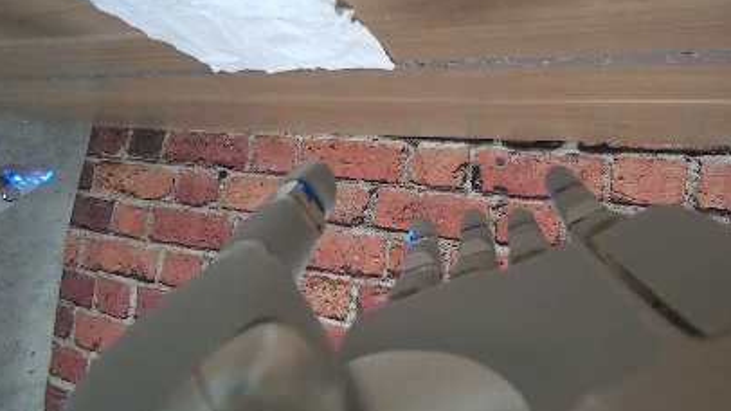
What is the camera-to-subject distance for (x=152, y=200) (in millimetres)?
815

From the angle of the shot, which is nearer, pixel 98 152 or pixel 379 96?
pixel 379 96

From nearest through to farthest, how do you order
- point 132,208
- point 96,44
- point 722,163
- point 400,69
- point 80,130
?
point 400,69, point 96,44, point 722,163, point 132,208, point 80,130

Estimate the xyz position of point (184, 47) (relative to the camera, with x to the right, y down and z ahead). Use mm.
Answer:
(-160, -132, 378)

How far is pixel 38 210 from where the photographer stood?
35.83 inches

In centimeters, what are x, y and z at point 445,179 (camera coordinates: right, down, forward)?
(12.4, -3.7, 59.3)

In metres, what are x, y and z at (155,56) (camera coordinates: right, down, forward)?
(-0.204, -0.137, 0.418)

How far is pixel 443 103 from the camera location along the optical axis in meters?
0.436

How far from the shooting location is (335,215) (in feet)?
2.164

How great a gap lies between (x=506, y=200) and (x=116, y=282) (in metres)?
0.741

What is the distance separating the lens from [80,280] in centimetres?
87.4

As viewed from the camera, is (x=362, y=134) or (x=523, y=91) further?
(x=362, y=134)

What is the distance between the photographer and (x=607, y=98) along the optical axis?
13.79 inches

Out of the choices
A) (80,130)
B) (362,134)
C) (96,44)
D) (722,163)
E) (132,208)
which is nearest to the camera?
(96,44)

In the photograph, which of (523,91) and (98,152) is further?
(98,152)

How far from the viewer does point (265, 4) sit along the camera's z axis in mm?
271

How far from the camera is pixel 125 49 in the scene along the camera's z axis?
0.410 meters

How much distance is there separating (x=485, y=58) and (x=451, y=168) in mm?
293

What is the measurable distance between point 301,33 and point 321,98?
6.95 inches

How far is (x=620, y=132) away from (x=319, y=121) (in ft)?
1.320

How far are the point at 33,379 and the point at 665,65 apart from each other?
47.26 inches

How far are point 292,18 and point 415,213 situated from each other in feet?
1.221

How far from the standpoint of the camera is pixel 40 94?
65.6 cm
